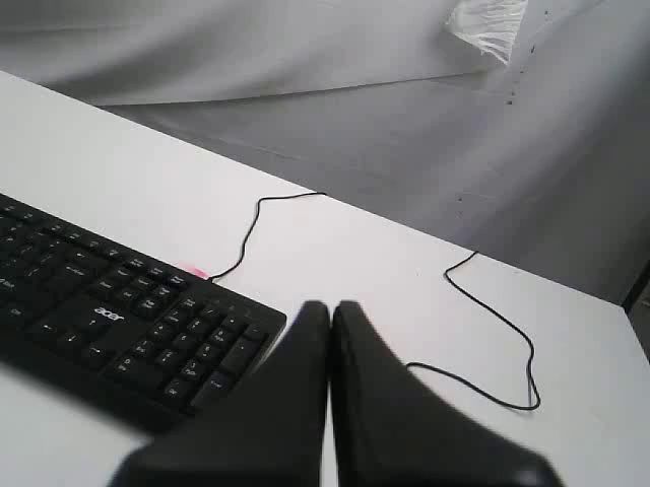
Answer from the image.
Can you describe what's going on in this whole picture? A white tabletop holds a black Acer keyboard on the left, with thin black cable running across the surface behind it and off to the right. The dark fingers of a gripper point into the scene from the bottom, and a wrinkled grey sheet hangs behind the table.
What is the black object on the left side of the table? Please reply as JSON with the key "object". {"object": "keyboard"}
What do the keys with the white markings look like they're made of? Black plastic
Could you estimate how far the keyboard at pixel [113, 316] is from the camera? I need it in centimetres. No need to be exact. Looks like 37cm.
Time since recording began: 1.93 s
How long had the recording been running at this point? The recording had been running for 1.93 s.
